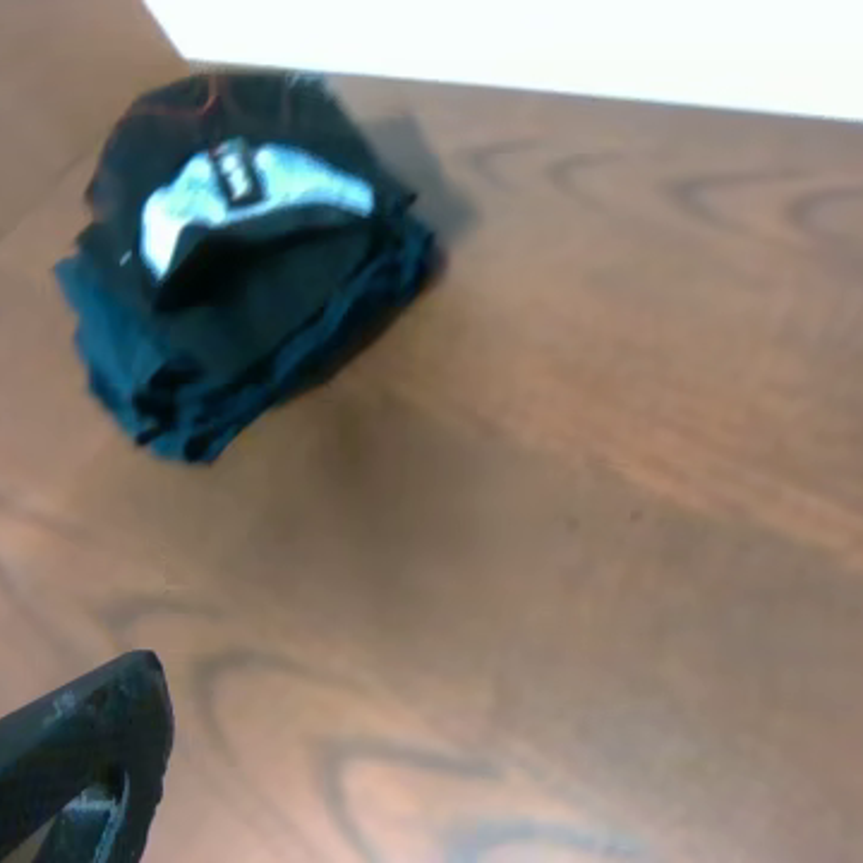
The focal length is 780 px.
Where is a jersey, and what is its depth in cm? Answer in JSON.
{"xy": [243, 250], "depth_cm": 54.1}
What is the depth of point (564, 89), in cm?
70.7
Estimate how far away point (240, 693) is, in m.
0.476
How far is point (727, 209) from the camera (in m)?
0.575
